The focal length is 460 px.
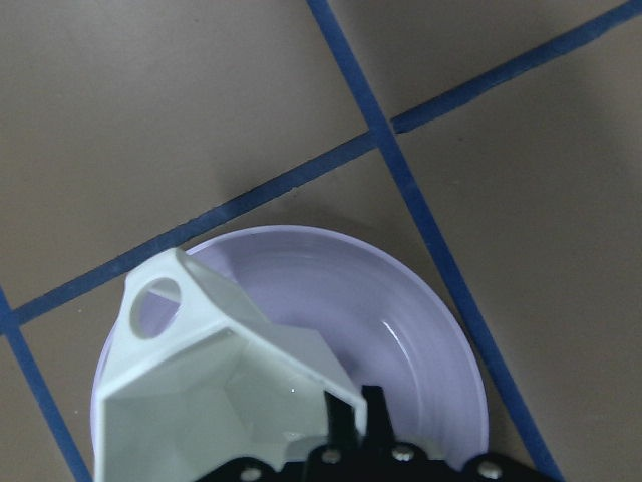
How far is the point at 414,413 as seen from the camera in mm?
242

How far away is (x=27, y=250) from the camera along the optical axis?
26.1cm

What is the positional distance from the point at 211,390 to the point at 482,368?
145mm

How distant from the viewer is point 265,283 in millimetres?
247

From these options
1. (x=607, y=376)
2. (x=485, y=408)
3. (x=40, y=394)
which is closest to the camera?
(x=485, y=408)

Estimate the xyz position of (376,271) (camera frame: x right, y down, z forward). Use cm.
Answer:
(2.6, 1.6, 23.5)

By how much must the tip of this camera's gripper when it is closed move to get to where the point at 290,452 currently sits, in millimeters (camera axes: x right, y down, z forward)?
(-25, 23, 18)

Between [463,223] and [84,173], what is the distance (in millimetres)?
208

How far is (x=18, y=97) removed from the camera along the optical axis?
10.15 inches

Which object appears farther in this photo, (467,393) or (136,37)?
(136,37)

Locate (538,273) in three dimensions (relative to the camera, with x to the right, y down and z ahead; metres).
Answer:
(0.111, 0.017, 0.241)

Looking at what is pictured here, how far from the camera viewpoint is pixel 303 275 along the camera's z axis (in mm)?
245

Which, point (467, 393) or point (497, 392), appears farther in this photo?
point (497, 392)

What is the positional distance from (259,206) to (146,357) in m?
0.124

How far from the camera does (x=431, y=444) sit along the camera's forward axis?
23.7 cm

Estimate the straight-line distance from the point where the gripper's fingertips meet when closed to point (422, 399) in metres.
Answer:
0.092

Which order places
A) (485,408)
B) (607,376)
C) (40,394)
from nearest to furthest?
(485,408) → (607,376) → (40,394)

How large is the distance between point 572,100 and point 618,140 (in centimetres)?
3.1

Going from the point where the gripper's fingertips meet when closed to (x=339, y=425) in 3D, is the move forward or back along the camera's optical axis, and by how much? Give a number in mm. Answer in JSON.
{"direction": "back", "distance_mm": 30}

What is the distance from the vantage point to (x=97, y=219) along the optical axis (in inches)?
10.14

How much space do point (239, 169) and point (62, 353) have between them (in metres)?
0.146

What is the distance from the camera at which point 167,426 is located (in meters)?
0.156

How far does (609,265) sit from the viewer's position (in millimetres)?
238

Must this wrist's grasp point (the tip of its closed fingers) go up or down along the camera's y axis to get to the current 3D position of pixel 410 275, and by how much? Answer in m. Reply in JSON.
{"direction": "up", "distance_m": 0.041}

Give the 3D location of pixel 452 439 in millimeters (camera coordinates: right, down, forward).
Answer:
(64, 99, 231)

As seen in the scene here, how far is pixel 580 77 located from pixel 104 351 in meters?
0.292

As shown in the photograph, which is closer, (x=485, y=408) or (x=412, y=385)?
(x=485, y=408)
